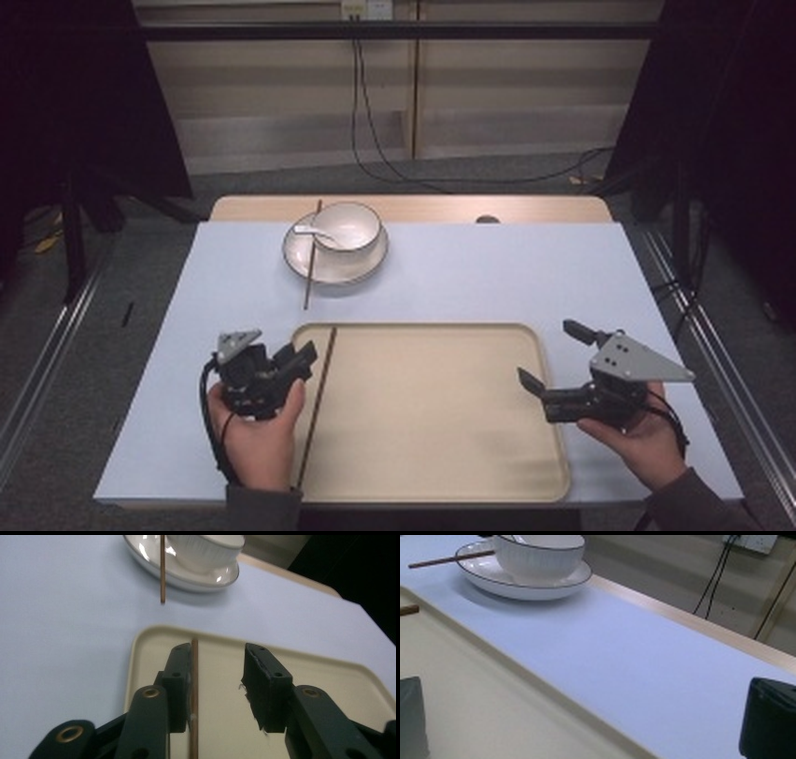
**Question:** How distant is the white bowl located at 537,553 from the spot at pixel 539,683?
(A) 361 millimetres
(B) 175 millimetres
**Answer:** (B) 175 millimetres

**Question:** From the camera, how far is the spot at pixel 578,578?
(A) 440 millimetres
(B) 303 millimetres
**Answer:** (A) 440 millimetres

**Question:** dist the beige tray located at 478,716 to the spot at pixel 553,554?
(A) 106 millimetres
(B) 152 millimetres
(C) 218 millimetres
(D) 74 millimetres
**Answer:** (C) 218 millimetres

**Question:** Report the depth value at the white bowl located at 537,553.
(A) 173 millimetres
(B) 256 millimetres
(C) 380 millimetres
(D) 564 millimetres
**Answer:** (C) 380 millimetres

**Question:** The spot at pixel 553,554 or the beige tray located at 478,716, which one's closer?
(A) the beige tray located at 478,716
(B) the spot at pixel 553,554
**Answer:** (A) the beige tray located at 478,716

